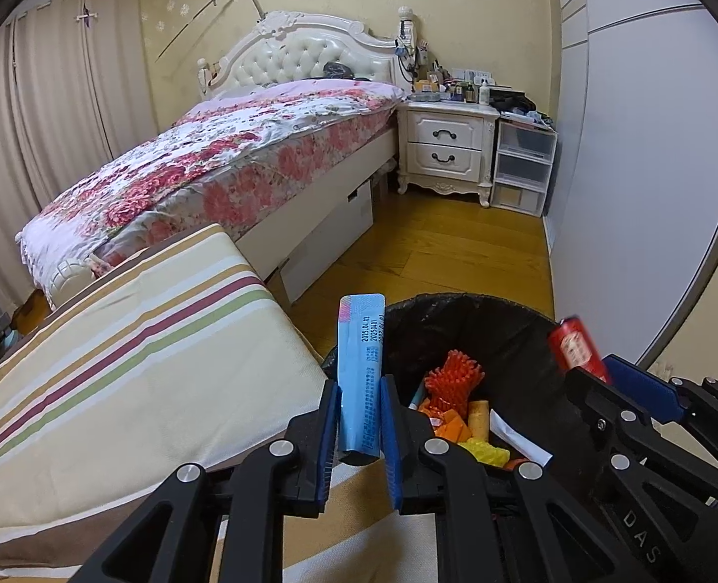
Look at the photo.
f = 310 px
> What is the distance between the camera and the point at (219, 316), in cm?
19.6 centimeters
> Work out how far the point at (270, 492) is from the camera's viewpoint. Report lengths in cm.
5.8 centimeters
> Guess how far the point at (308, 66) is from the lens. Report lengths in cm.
168.3 centimeters
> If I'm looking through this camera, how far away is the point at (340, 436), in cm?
10.6 centimeters
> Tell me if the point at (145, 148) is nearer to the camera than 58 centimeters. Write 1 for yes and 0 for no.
0
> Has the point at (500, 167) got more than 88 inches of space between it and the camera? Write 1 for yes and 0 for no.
0
